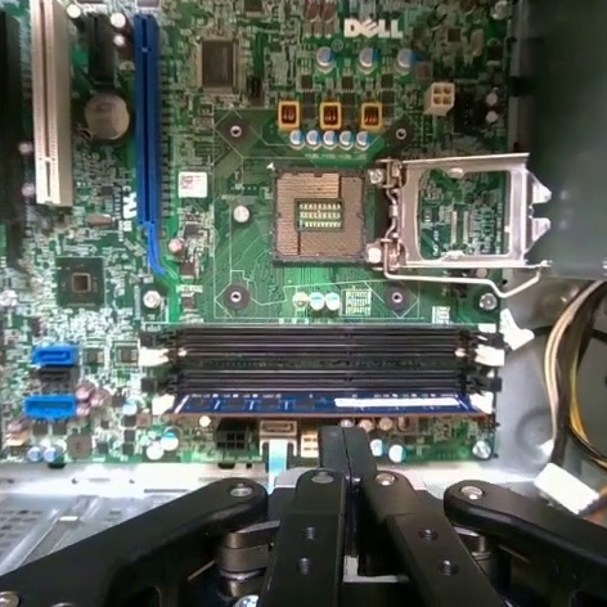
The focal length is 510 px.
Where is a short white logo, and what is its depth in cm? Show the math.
Location: (386, 28)
Edges: (343, 27), (399, 29)
Apparent span = sqrt((399 - 343)**2 + (29 - 27)**2) = 56 px
Actual span ~ 2.5 cm
Distance = focal length * actual span / apparent span = 510 * 2.5 / 56 = 22.8 cm
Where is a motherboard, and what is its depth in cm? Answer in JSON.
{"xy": [189, 151], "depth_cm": 23.0}
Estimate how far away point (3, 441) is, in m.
0.241
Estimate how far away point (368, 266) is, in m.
0.237
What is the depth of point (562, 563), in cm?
9.1
